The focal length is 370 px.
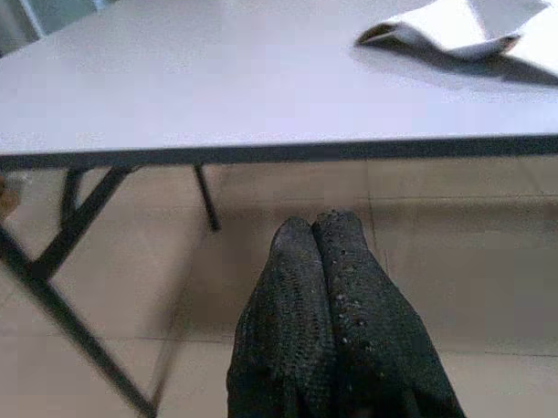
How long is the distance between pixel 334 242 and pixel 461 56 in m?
0.29

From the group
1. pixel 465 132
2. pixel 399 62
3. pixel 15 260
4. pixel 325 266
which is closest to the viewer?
pixel 325 266

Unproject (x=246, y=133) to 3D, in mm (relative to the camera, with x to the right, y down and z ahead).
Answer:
(-24, -54, 267)

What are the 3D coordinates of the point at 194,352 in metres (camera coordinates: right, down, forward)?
(-0.204, 0.346, 0.893)

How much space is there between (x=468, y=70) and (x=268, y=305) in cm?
32.4

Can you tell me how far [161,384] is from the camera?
84.4cm

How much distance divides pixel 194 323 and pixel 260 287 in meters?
0.94

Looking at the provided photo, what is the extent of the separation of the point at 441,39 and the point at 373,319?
313 millimetres

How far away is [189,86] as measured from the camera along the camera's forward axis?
13.55 inches

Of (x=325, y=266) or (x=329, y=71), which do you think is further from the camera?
(x=329, y=71)

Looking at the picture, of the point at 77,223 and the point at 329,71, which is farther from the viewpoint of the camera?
the point at 77,223

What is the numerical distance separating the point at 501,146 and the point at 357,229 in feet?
0.68

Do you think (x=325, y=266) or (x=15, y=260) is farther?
(x=15, y=260)

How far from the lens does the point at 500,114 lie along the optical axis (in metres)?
0.26

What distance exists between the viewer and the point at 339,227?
8.6cm

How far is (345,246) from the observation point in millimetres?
77

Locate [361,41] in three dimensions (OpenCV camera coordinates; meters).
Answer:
(0.086, -0.175, 0.382)

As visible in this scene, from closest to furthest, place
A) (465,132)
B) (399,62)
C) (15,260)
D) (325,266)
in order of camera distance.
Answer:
(325,266), (465,132), (399,62), (15,260)

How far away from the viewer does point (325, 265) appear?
0.238 feet

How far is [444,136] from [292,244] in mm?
204

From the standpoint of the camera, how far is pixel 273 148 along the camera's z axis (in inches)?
10.22

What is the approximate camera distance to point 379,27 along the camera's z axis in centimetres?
35.0

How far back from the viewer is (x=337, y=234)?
8.3cm
